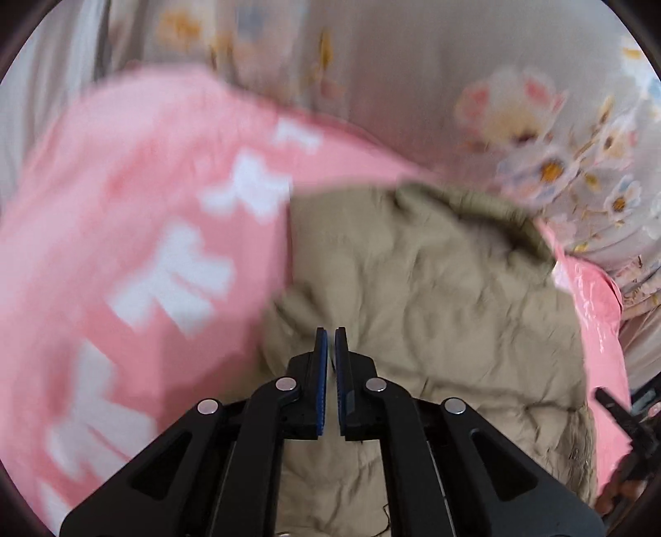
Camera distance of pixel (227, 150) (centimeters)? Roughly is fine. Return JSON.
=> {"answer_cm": 31}
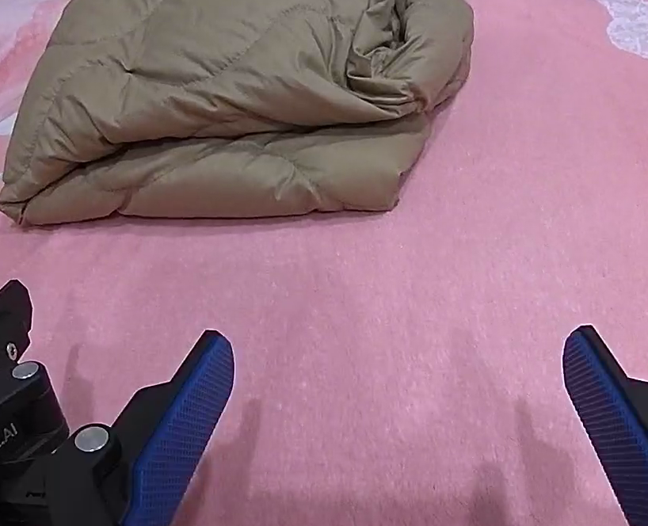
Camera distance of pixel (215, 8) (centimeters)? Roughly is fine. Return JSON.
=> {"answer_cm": 22}
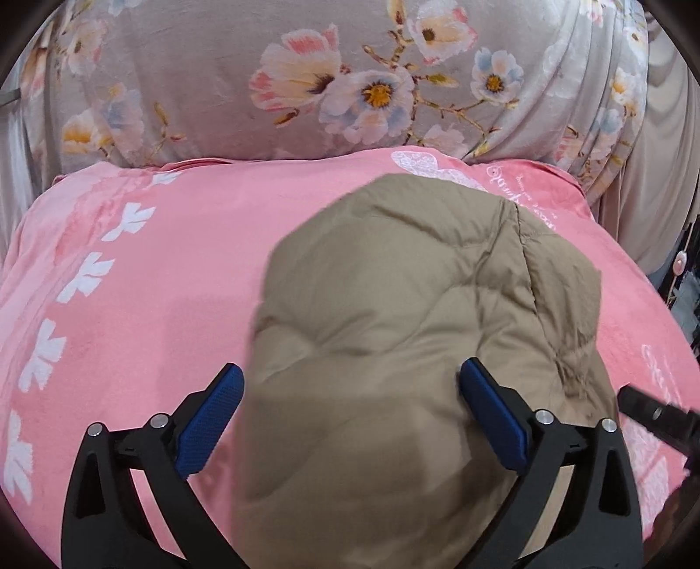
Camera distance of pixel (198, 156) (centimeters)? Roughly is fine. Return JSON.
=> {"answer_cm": 51}
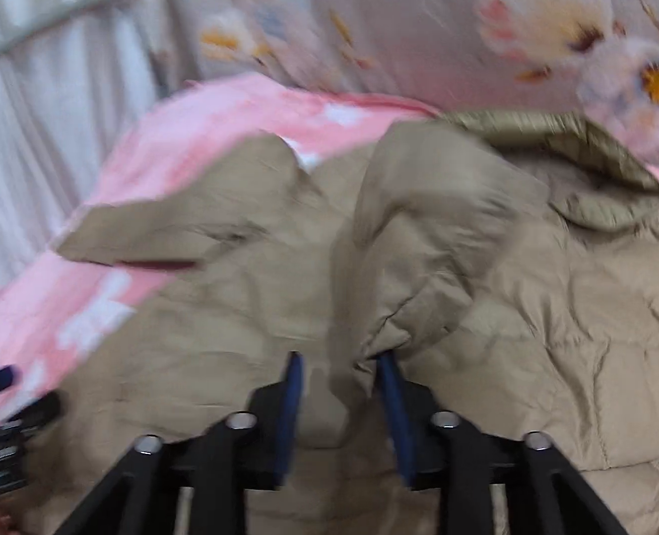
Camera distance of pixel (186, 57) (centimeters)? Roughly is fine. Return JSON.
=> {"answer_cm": 52}
